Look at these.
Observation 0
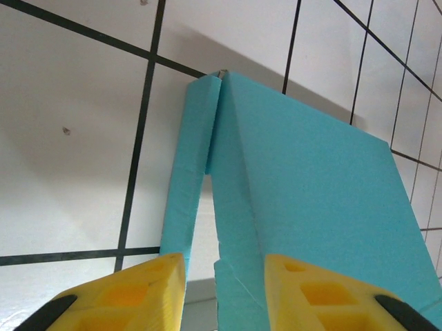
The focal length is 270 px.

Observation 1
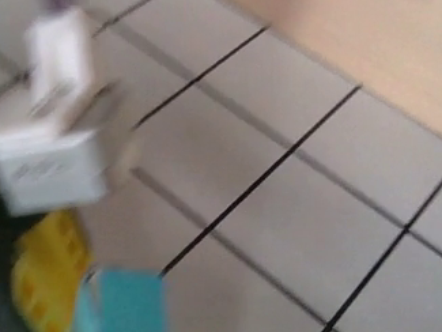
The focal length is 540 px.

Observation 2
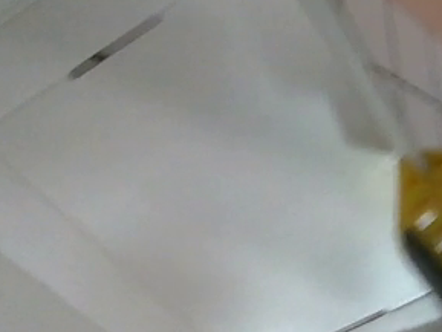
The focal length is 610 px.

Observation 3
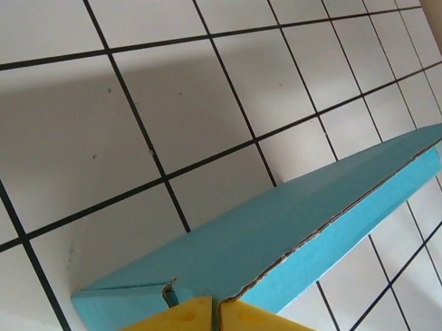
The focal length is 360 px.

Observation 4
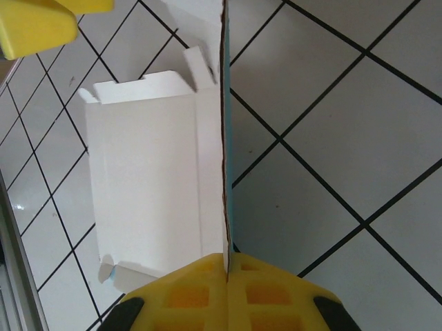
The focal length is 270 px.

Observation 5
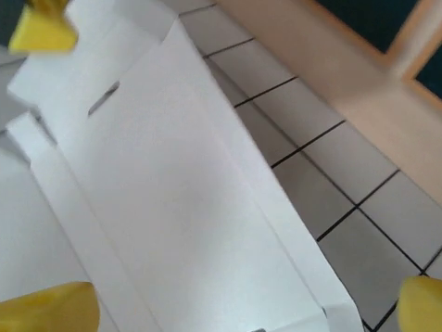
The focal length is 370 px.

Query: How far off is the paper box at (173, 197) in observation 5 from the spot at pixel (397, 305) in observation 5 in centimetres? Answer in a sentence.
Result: I'd say 27.2 centimeters.
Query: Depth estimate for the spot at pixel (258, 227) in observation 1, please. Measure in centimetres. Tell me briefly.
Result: 37.4 centimeters.
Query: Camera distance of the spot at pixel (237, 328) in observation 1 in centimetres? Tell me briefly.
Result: Close to 32.7 centimeters.
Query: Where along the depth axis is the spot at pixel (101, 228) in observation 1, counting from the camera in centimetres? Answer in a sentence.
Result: It's about 35.4 centimeters away.
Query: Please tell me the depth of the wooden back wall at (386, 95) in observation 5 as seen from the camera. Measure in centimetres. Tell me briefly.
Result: About 44.5 centimeters from the camera.
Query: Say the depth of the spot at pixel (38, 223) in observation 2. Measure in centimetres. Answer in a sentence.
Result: The spot at pixel (38, 223) in observation 2 sits about 26.0 centimeters away.
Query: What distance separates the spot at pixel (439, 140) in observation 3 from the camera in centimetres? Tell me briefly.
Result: 19.2 centimeters.
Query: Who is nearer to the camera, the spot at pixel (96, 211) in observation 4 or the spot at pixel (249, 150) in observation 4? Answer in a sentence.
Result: The spot at pixel (249, 150) in observation 4 is the nearer one.
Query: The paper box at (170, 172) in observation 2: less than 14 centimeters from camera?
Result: No
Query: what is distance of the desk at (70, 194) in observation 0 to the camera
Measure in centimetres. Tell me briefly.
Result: Maybe 12.1 centimeters.
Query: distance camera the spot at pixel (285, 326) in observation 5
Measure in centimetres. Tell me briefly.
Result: Roughly 22.7 centimeters.
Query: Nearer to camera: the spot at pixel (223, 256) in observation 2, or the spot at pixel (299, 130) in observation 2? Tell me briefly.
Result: Closer: the spot at pixel (299, 130) in observation 2
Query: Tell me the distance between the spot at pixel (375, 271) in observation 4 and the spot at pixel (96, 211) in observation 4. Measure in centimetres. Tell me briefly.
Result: 30.9 centimeters
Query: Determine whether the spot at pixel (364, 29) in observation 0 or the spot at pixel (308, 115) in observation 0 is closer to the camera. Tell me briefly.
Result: The spot at pixel (308, 115) in observation 0.
